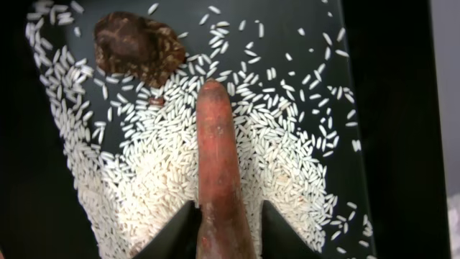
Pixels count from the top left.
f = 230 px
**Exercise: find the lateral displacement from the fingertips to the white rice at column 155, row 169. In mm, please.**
42 mm to the left

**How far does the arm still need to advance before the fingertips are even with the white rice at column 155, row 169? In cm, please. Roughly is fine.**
about 4 cm

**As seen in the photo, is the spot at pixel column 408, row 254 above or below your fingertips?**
below

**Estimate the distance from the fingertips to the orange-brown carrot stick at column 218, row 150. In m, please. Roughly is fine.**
about 0.03 m

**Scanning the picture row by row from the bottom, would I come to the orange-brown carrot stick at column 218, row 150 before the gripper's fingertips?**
no

